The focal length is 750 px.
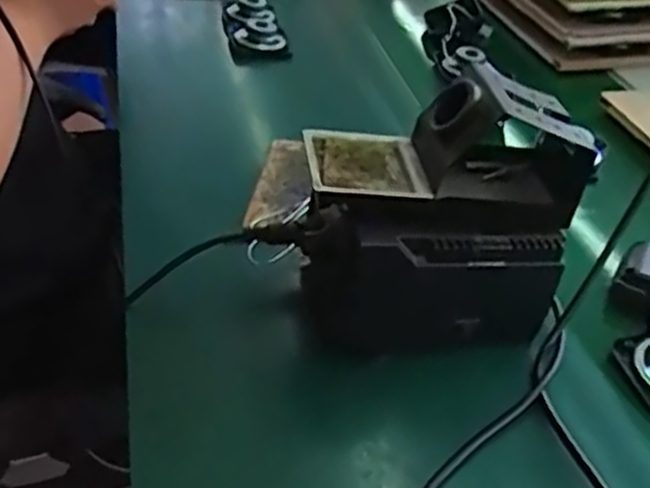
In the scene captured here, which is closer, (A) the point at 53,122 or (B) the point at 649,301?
(B) the point at 649,301

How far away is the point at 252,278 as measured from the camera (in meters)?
0.522

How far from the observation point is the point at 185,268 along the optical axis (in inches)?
19.77

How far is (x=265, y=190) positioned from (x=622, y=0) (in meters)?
0.471

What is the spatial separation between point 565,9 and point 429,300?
483mm

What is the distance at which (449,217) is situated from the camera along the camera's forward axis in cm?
44.8

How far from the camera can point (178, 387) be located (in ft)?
1.533

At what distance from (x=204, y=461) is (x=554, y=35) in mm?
600

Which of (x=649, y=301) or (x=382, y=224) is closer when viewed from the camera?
(x=382, y=224)

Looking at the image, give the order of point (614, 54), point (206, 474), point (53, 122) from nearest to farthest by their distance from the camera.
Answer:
point (206, 474) → point (53, 122) → point (614, 54)

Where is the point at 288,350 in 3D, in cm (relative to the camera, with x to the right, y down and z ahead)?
(-2.4, 7.0, 49.4)

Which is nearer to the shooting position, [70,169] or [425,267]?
[425,267]

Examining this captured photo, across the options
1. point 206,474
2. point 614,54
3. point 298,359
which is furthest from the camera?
point 614,54

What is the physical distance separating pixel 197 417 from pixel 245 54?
19.29 inches

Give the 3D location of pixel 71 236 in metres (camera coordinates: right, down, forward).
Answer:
(-0.253, -0.008, 0.752)

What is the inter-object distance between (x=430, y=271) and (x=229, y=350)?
0.479 feet

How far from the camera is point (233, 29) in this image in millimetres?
855

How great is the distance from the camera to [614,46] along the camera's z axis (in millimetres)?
856

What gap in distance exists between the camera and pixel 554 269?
18.15 inches

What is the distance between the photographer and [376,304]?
0.457 metres

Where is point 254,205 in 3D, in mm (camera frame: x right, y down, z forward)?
(-55, -30, 584)

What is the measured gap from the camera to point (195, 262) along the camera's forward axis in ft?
1.652

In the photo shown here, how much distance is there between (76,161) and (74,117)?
1.533ft
